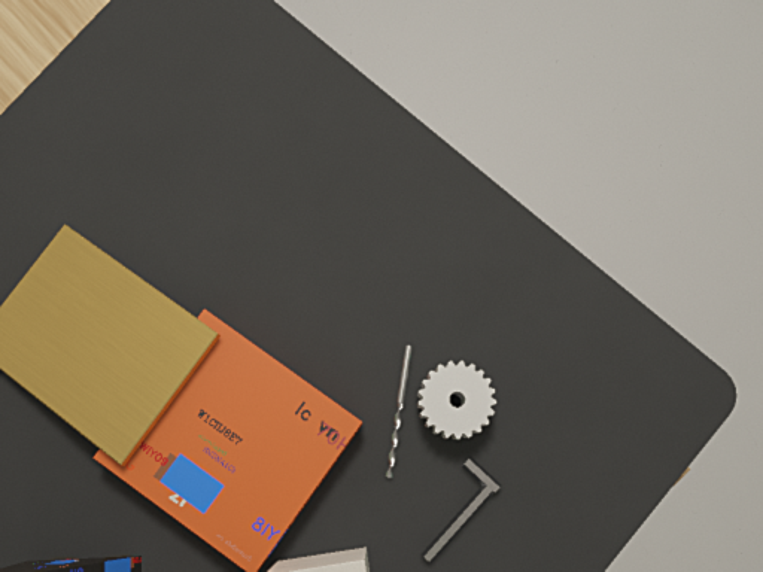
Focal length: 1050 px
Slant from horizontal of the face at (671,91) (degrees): 0
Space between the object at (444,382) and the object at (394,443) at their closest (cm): 0.6
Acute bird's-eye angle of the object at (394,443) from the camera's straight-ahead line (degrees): 8
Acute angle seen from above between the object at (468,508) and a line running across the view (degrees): 47
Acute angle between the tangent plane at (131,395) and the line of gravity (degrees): 77
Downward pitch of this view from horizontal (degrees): 80
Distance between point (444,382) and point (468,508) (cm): 5.9
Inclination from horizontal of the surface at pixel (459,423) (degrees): 0
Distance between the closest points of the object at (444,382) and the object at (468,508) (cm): 0.9
